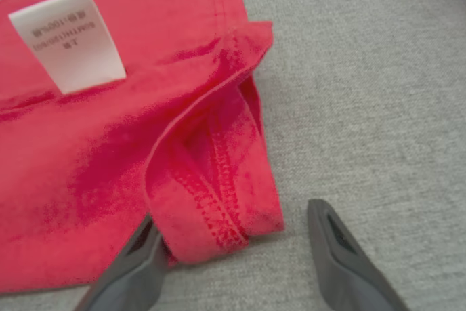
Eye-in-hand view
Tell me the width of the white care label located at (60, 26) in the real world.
2.6 centimetres.
